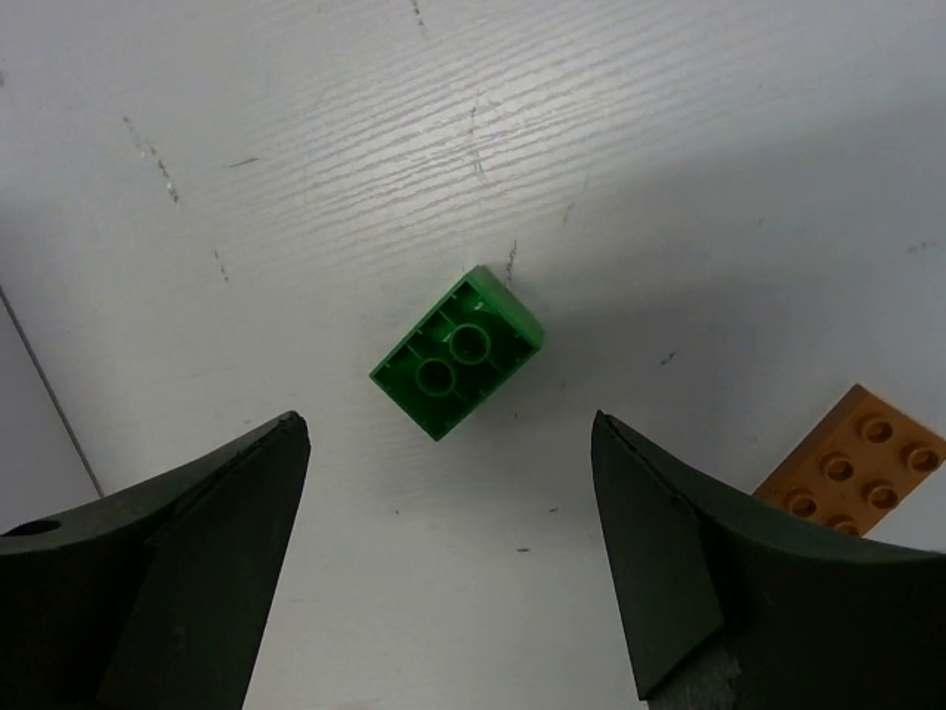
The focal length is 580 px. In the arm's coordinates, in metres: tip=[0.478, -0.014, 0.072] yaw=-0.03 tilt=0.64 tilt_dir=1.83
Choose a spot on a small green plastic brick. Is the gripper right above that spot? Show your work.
Small green plastic brick: pixel (478, 336)
Spot straight below the gripper: (478, 384)
Offset right in the image ≈ 0.000 m
Offset up in the image ≈ 0.016 m
Image right, in the arm's axes = (cos(yaw), sin(yaw)) = (cos(-0.03), sin(-0.03)) = (1.000, -0.030)
Image up, in the arm's axes = (-sin(yaw), cos(yaw)) = (0.030, 1.000)
Move = offset right * image right + offset up * image up = 0.000 * (1.000, -0.030) + 0.016 * (0.030, 1.000) = (0.000, 0.016) m
New position = tip + move = (0.478, -0.014) + (0.000, 0.016) = (0.478, 0.002) m
Length of the move = sqrt(0.000^2 + 0.016^2) = 0.016 m
Lined up (within 0.02 m)? 0.016 < 0.02, so yes
